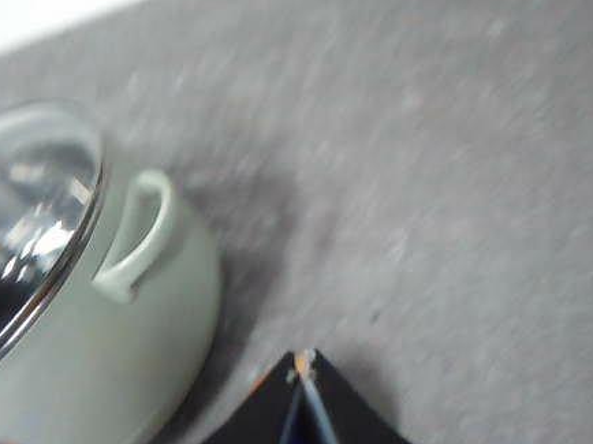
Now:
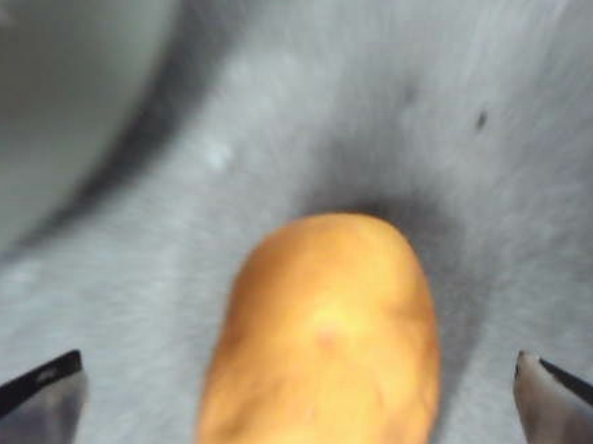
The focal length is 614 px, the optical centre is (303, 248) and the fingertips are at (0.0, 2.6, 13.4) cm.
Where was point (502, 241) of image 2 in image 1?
[398, 368]
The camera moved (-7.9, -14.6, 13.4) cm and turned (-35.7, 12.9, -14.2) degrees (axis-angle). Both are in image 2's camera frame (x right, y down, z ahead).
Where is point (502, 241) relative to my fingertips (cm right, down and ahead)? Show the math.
Same point in image 1: (398, 368)
Lens distortion: small
Corrected for the turn = (398, 368) rotated by (35.7, -12.9, 14.2) degrees = (274, -27)
Shift in y = -27 - 241 = -268 px
Pixels from centre = -27 - 248 = -275 px
Depth = (focal length · move down - pixels from centre · move ahead) / shift = (614 · (-14.6) - (-275) · 13.4) / (-268) = (-8964.4 - (-3685)) / (-268) = -5279.4 / (-268) = 19.7 cm
Right of the camera = (x - centre x) · depth / focal length = (502 - 303) · 19.7 / 614 = 6.4 cm
Down from the camera = (y - centre y) · depth / focal length = (241 - 248) · 19.7 / 614 = -0.2 cm
From the fingertips = (right, down, depth) - fingertips = (6.4, -0.2, 19.7) - (0.0, 2.6, 13.4) = (6.4, -2.8, 6.3) cm
Would closing now pinch that exact spot? no
